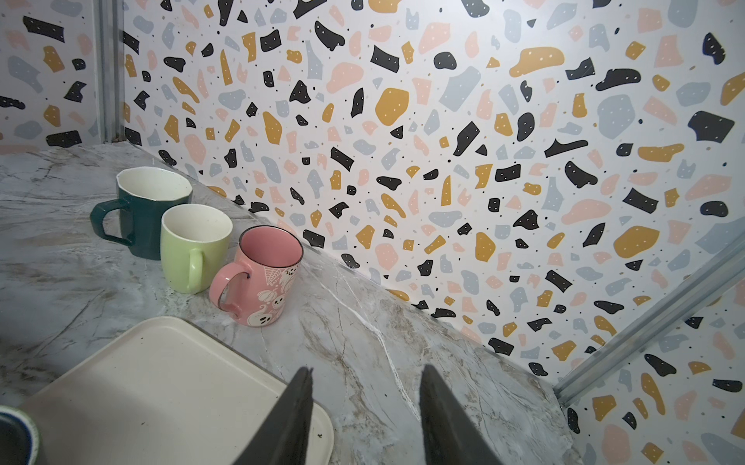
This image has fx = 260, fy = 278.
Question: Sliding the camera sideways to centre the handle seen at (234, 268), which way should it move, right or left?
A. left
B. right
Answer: A

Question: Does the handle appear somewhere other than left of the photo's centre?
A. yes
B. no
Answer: B

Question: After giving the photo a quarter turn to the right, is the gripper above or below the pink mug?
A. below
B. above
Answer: A

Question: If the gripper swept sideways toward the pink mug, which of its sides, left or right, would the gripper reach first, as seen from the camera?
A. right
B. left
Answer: A

